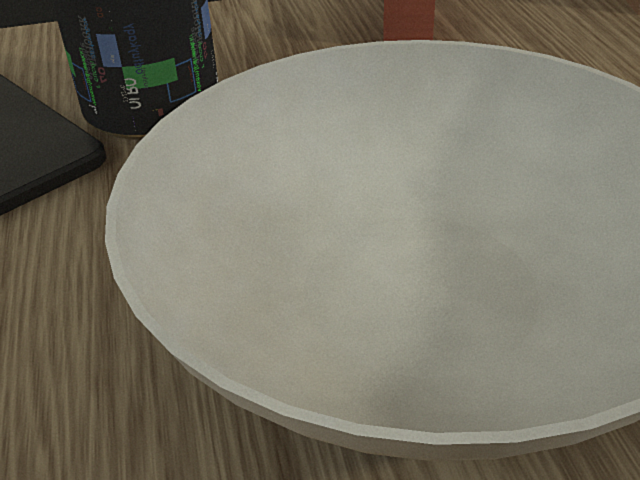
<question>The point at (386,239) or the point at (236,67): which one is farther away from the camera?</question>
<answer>The point at (236,67)</answer>
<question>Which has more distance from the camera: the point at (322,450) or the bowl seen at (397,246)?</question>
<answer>The bowl seen at (397,246)</answer>
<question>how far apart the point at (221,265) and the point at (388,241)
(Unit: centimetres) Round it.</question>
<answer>About 6 cm</answer>
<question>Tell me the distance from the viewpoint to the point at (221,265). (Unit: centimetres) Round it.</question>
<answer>About 27 cm</answer>
